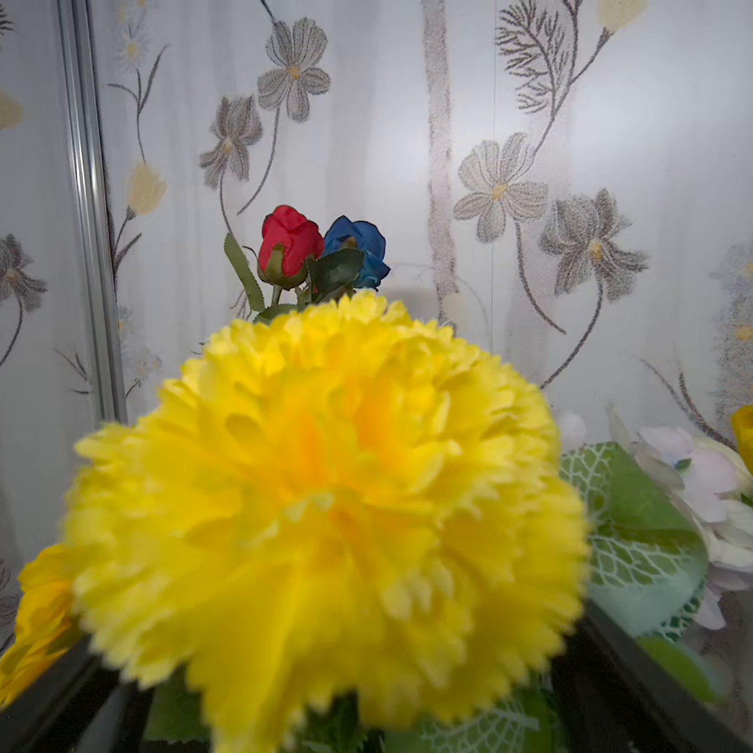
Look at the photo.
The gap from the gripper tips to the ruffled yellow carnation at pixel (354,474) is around 5.0 centimetres.
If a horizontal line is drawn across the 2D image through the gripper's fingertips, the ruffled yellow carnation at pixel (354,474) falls above it.
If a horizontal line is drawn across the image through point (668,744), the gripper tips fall above it.
